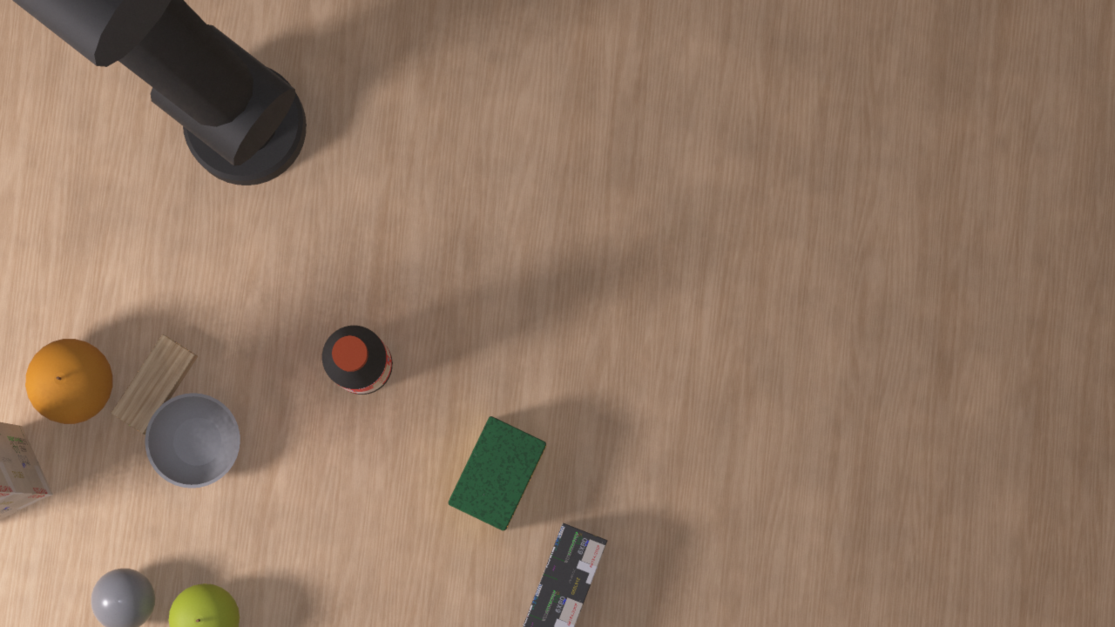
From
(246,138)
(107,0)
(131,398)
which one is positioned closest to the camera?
(107,0)

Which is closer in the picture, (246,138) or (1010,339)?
(246,138)

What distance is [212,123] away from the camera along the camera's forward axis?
5.669ft

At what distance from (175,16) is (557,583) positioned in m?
0.669

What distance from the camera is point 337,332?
181.8cm

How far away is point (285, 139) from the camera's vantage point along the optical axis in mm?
1895

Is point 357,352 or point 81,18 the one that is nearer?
point 81,18

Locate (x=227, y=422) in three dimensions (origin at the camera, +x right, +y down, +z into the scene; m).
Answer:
(-0.301, 0.100, 1.889)

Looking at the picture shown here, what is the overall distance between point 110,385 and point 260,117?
30.2cm

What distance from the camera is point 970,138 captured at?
1.936 metres

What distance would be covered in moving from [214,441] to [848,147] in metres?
0.647

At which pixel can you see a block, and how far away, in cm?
(154,383), 188.8 cm

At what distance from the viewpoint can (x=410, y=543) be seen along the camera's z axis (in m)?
1.895

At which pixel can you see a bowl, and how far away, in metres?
[192,440], 1.898 metres

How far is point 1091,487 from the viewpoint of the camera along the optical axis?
1.905m

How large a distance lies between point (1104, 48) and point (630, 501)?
616 mm

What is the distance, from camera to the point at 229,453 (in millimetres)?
1888

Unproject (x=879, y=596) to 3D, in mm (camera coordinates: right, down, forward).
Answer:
(294, 259, 1893)

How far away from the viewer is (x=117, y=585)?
1.836 m
